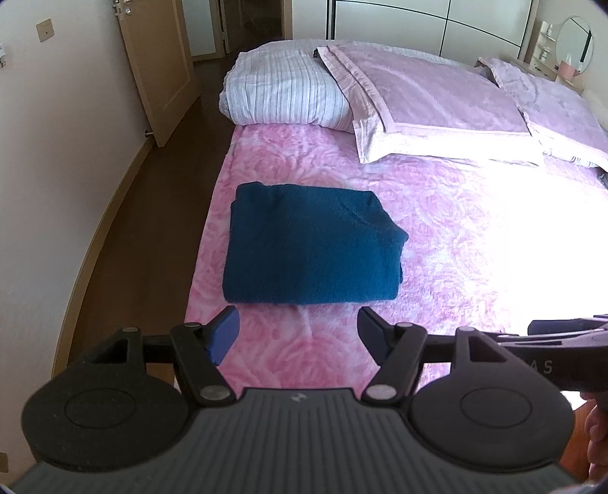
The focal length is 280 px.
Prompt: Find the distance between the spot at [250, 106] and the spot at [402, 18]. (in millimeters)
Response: 1793 millimeters

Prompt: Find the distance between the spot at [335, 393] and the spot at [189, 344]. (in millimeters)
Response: 49 millimeters

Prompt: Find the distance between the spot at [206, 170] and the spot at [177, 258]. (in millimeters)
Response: 567 millimeters

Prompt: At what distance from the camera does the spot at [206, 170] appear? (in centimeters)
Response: 145.2 centimeters

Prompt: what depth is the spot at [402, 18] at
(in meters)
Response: 1.514 meters

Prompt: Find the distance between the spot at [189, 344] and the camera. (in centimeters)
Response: 8.3 centimeters

